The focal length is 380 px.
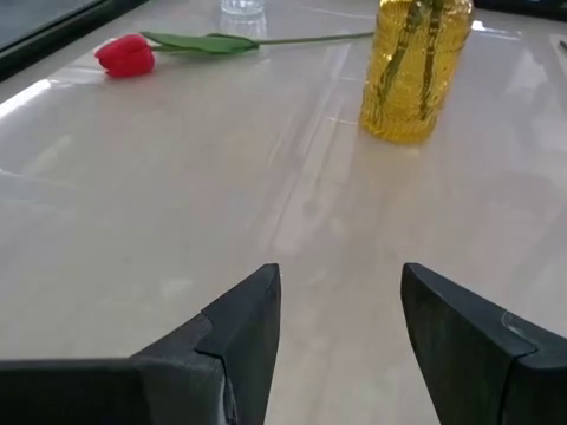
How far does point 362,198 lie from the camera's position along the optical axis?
10.09 inches

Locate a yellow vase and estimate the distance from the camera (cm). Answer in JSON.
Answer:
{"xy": [415, 71], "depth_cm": 25.9}

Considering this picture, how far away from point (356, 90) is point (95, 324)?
0.286m

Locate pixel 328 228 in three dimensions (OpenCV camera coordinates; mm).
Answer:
(29, 10, 237)

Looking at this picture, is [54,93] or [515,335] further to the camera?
[54,93]

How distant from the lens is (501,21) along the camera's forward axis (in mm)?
500

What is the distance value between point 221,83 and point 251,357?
0.322 m

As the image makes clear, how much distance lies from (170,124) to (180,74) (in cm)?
8.2

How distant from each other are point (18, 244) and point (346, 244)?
7.39 inches

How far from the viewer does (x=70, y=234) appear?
230mm

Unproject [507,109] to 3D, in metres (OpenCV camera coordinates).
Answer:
(0.209, -0.097, 0.344)

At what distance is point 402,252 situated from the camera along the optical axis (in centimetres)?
22.5

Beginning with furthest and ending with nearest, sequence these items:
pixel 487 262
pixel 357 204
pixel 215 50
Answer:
pixel 215 50, pixel 357 204, pixel 487 262

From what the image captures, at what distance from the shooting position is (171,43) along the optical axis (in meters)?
0.365

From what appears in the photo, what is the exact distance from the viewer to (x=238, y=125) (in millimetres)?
310

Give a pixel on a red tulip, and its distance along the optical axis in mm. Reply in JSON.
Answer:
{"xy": [126, 56], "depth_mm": 345}

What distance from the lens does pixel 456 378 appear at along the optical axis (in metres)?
0.073

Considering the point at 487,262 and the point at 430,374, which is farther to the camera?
the point at 487,262

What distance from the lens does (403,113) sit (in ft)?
0.919
